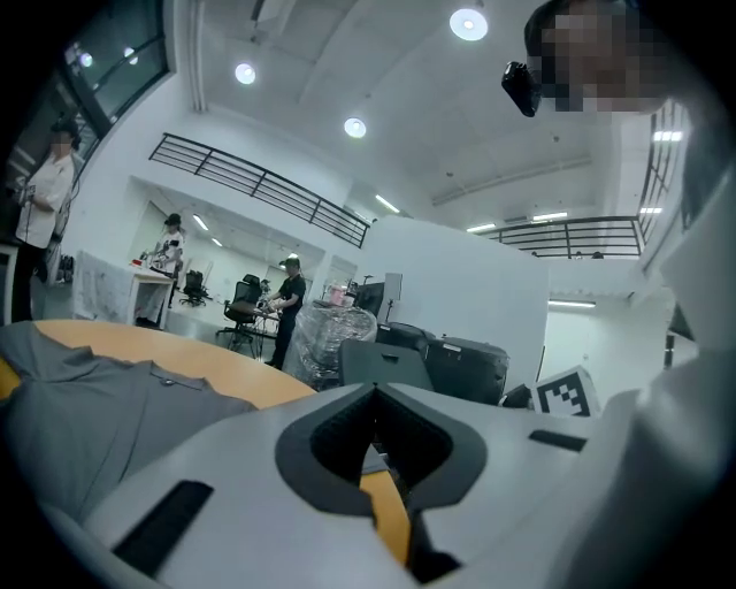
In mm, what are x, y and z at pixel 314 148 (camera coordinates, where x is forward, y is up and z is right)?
(3839, 4084, -1567)

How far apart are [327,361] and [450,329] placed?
1562mm

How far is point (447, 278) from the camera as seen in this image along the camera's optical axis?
2.25 metres

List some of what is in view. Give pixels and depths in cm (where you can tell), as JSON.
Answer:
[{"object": "shirt", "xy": [104, 403]}, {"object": "table", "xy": [229, 369], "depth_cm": 46.3}]

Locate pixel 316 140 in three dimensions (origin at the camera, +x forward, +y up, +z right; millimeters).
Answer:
(3707, 4260, -1487)

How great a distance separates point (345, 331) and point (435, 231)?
7.734 feet

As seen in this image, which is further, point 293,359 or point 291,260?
point 291,260

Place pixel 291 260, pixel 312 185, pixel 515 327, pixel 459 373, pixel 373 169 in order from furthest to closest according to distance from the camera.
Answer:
pixel 373 169, pixel 312 185, pixel 291 260, pixel 515 327, pixel 459 373

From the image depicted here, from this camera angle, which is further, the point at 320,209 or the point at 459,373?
the point at 320,209

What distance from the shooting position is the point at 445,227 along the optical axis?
100.11 inches

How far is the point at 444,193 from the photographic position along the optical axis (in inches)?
220.69

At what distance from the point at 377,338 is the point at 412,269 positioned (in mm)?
1596

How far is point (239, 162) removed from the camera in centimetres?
289.8

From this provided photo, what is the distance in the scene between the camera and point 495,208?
5.12 metres

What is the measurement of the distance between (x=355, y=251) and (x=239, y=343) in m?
3.41

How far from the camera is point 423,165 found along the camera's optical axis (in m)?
4.64

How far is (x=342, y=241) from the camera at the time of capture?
433.6 cm

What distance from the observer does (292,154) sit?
3602 millimetres
